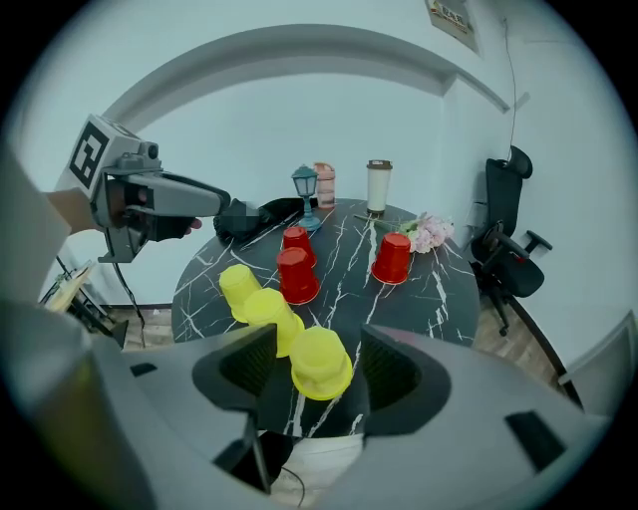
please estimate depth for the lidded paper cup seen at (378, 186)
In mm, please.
That's 476 millimetres.
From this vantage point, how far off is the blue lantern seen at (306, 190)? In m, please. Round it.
Somewhere near 0.40 metres.
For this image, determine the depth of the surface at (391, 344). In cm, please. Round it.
The surface at (391, 344) sits about 7 centimetres away.
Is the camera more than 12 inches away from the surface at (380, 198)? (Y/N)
Y
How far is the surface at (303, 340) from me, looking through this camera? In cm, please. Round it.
I'd estimate 13 centimetres.
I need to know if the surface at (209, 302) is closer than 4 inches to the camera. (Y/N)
N
